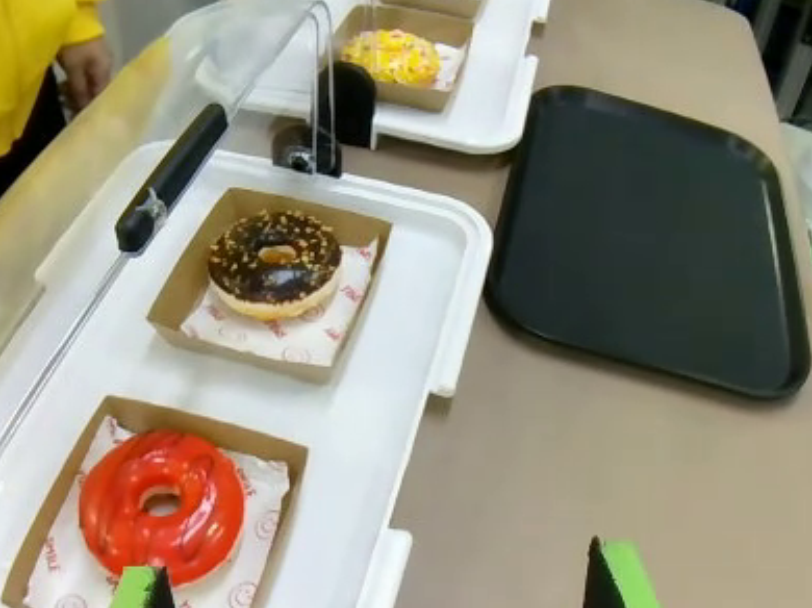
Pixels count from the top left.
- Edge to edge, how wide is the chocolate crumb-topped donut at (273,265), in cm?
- Roughly 8.9 centimetres
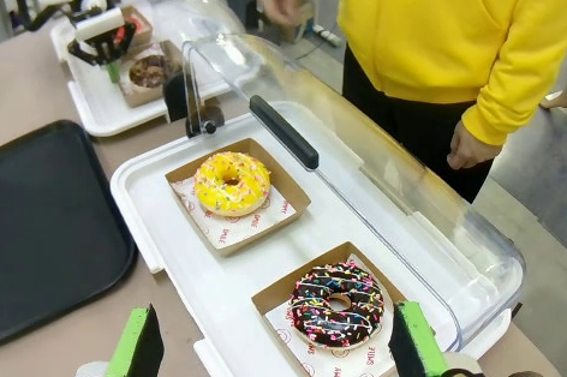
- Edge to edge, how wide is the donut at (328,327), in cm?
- Roughly 9.2 centimetres
